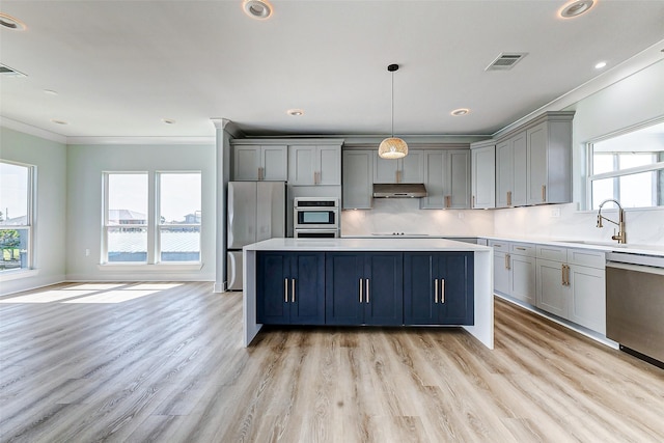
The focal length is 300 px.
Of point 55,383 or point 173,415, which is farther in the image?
point 55,383

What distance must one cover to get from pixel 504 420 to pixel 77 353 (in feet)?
10.5

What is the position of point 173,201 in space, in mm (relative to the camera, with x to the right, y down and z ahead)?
(-3082, -384, 5844)

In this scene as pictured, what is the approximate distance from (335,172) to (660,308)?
13.5 feet

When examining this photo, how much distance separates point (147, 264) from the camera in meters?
5.69

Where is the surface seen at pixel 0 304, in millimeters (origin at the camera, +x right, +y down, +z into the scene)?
(-4485, 1123, 4059)

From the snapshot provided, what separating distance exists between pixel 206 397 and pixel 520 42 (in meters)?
3.67

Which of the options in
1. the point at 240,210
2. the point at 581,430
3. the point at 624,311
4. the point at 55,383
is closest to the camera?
the point at 581,430

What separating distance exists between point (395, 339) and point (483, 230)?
3767 millimetres

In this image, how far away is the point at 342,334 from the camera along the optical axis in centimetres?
294

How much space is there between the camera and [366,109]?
4211 mm

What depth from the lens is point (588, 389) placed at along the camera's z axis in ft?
6.42

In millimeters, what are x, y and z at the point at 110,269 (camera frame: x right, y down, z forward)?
(-4217, 909, 5711)

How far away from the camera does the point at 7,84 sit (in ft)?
11.4

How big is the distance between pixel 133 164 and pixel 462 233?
6438 millimetres

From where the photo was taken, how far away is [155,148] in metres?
5.79

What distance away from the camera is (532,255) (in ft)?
11.8

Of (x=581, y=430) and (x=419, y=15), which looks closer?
(x=581, y=430)

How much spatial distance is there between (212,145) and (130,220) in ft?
7.04

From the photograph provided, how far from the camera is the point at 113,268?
5.70 m

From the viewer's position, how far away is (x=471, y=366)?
2.27m

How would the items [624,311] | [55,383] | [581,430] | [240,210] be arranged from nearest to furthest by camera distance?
[581,430] → [55,383] → [624,311] → [240,210]

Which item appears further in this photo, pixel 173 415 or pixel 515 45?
pixel 515 45
